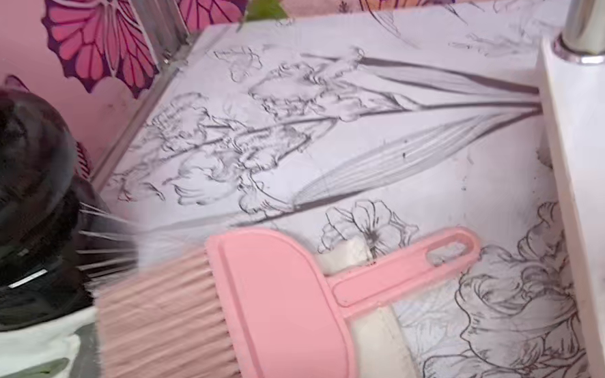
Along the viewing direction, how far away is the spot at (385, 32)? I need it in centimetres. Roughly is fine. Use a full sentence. The distance from the camera to the spot at (385, 32) is 40 centimetres.
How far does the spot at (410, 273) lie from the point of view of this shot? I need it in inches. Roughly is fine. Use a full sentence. In this image, the depth of the spot at (410, 273) is roughly 9 inches.
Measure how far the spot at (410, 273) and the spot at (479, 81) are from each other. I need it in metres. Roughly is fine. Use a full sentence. The actual distance between the spot at (410, 273) and the spot at (479, 81) is close to 0.17 metres.
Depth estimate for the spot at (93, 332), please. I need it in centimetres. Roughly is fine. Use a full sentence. The spot at (93, 332) has a depth from the camera of 24 centimetres.
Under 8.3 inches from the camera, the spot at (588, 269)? yes
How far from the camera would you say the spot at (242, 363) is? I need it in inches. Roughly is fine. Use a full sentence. From where the picture was taken, the spot at (242, 363) is about 8 inches away.
